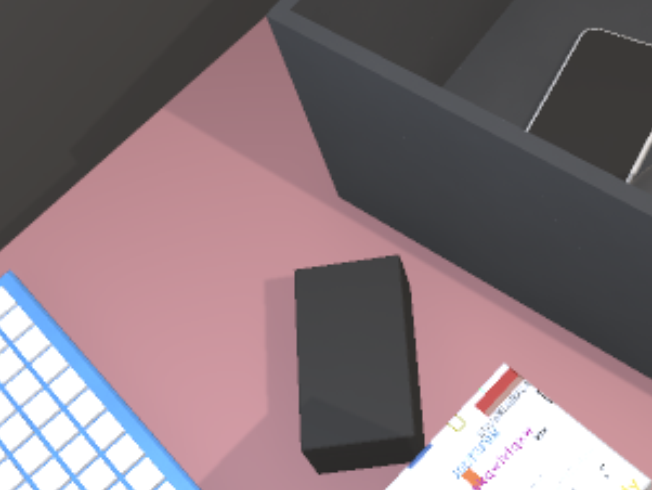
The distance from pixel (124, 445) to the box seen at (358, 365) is 13.9 centimeters.
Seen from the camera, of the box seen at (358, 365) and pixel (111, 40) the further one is pixel (111, 40).
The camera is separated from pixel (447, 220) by 61.7 centimeters.
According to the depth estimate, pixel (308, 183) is 71.4 centimeters from the camera.
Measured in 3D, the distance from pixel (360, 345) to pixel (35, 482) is 19.4 centimeters.
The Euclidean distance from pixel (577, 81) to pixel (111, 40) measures 44.4 centimeters.
